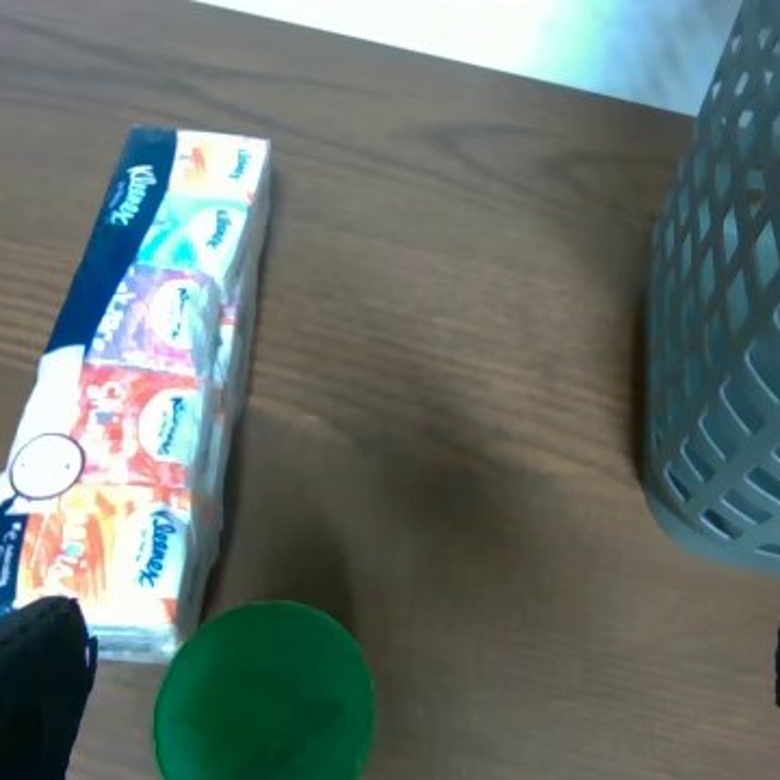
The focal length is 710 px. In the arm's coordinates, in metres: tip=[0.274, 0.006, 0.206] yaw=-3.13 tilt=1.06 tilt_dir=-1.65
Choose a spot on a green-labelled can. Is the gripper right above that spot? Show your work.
Green-labelled can: at (265, 700)
Where the gripper would land: (356, 760)
Error right in the image ≈ -0.028 m
Error up in the image ≈ 0.015 m
Image right, in the arm's axes = (cos(yaw), sin(yaw)) = (cos(-3.13), sin(-3.13)) = (-1.000, -0.012)
Image up, in the arm's axes = (-sin(yaw), cos(yaw)) = (0.012, -1.000)
Move = error right × image right + error up × image up = -0.028 × (-1.000, -0.012) + 0.015 × (0.012, -1.000) = (0.028, -0.015) m
Goal = tip + move = (0.274, 0.006) + (0.028, -0.015) = (0.302, -0.009) m
Distance to move = √(0.028² + (-0.015)²) = 0.032 m
Lined up (within 0.02 m)? 0.032 ≥ 0.02, so no
